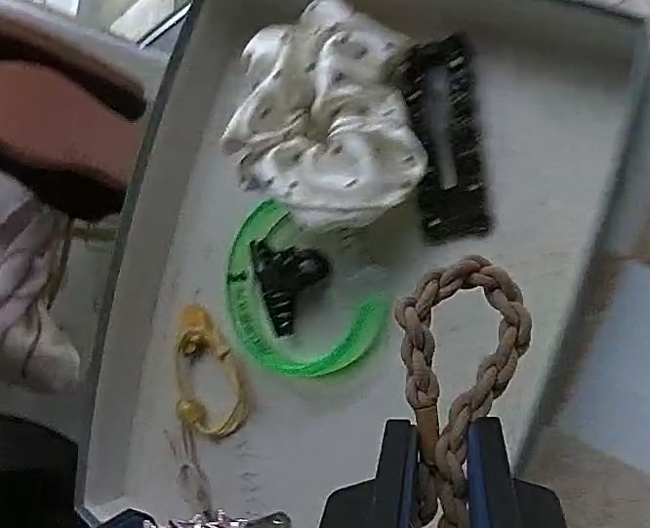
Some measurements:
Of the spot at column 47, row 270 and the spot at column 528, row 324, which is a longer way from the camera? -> The spot at column 47, row 270 is more distant.
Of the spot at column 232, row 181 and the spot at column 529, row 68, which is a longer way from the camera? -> The spot at column 232, row 181 is more distant.
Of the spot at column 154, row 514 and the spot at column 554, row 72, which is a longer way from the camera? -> The spot at column 154, row 514 is more distant.
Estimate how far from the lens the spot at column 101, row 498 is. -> It's roughly 0.316 m from the lens.
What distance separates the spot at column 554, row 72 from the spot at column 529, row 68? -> ~0.010 m
